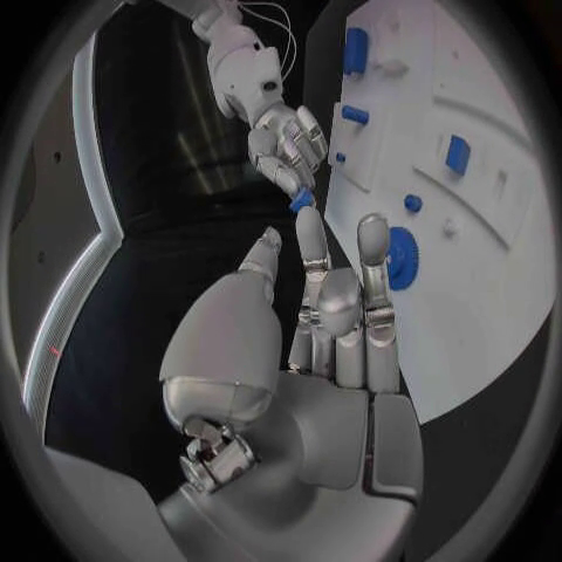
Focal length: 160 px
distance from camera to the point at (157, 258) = 974 mm
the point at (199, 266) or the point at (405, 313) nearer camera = the point at (405, 313)
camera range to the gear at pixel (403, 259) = 139 mm
